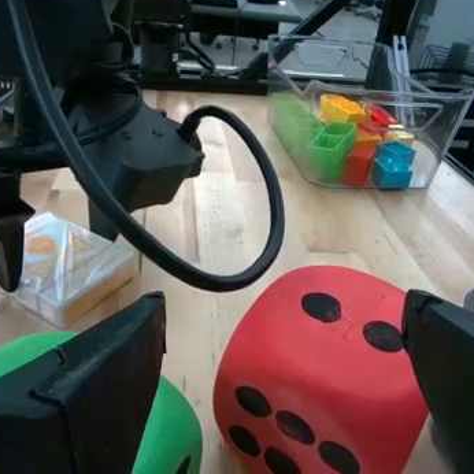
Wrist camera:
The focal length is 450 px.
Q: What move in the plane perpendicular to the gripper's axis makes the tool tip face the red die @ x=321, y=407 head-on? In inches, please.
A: 0.6 to the right and 2.2 down
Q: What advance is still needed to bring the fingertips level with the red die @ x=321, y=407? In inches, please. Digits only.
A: 1.1
